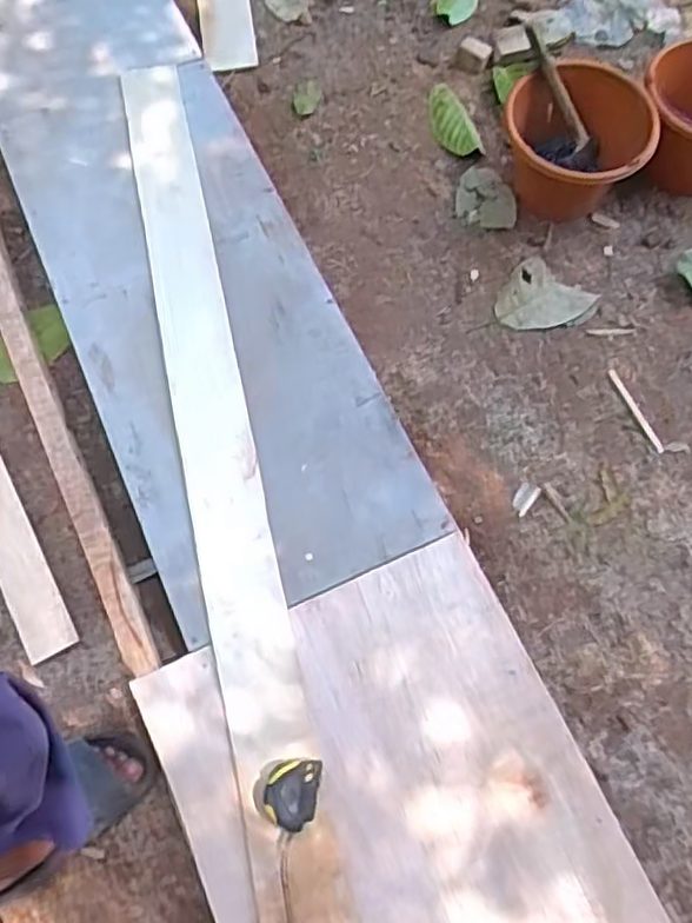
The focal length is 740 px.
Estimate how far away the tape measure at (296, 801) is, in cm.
89.9
